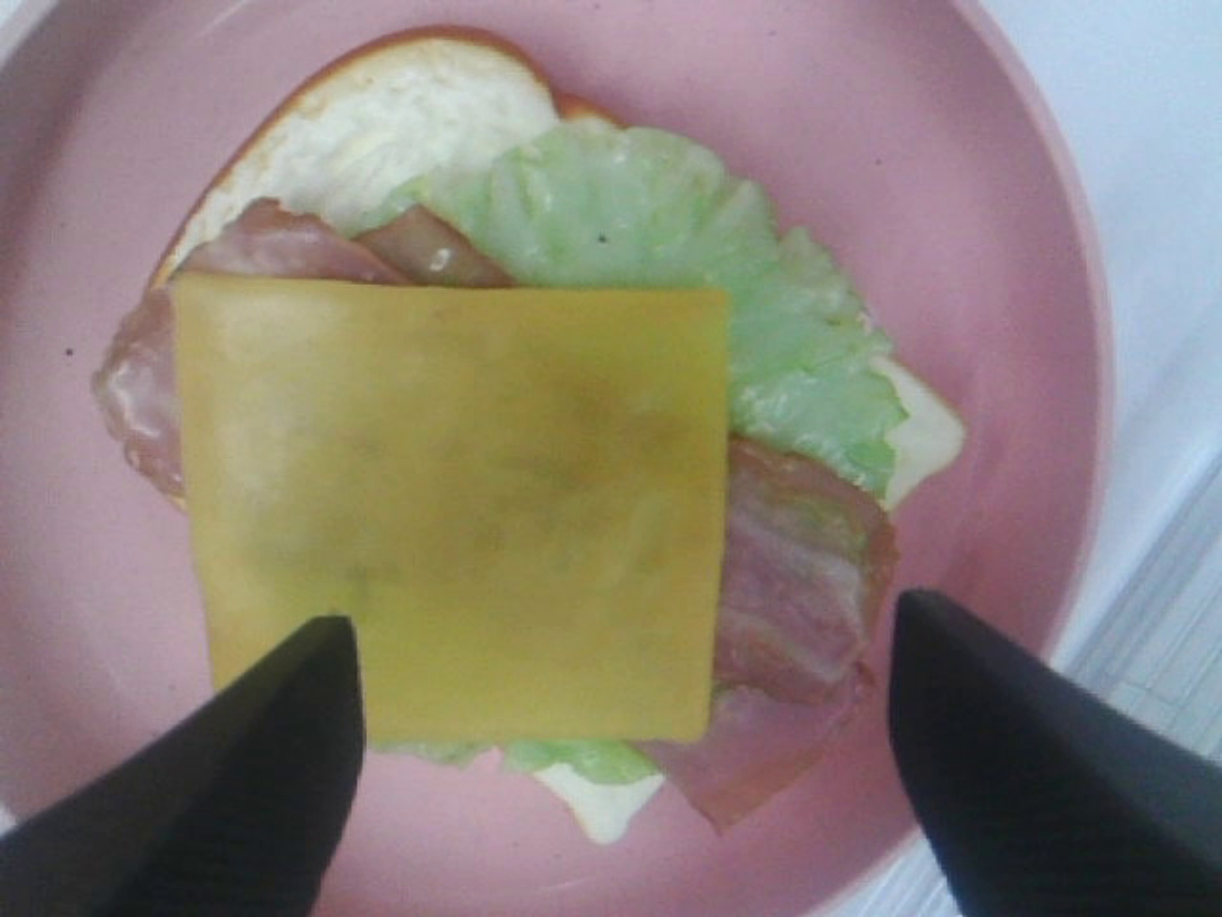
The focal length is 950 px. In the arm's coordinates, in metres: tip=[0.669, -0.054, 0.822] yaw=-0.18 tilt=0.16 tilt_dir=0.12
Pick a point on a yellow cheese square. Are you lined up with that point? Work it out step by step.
Yellow cheese square: at (478, 472)
Where the gripper would land: (571, 543)
Offset right in the image ≈ -0.015 m
Offset up in the image ≈ 0.014 m
Image right, in the arm's axes = (cos(yaw), sin(yaw)) = (cos(-0.18), sin(-0.18)) = (0.984, -0.179)
Image up, in the arm's axes = (-sin(yaw), cos(yaw)) = (0.179, 0.984)
Move = offset right × image right + offset up × image up = -0.015 × (0.984, -0.179) + 0.014 × (0.179, 0.984) = (-0.012, 0.016) m
Target = tip + move = (0.669, -0.054) + (-0.012, 0.016) = (0.657, -0.038) m
Length of the move = √((-0.012)² + 0.016²) = 0.02000 m
Lined up (within 0.02 m)? 0.02000 ≥ 0.02, so no
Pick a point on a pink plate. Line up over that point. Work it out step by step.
Pink plate: at (898, 132)
Where the gripper would land: (571, 543)
Offset right in the image ≈ 0.068 m
Offset up in the image ≈ 0.064 m
Image right, in the arm's axes = (cos(yaw), sin(yaw)) = (cos(-0.18), sin(-0.18)) = (0.984, -0.179)
Image up, in the arm's axes = (-sin(yaw), cos(yaw)) = (0.179, 0.984)
Move = offset right × image right + offset up × image up = 0.068 × (0.984, -0.179) + 0.064 × (0.179, 0.984) = (0.078, 0.051) m
Target = tip + move = (0.669, -0.054) + (0.078, 0.051) = (0.747, -0.003) m
Length of the move = √(0.078² + 0.051²) = 0.093 m
Already lined up (within 0.02 m)? 0.093 ≥ 0.02, so no
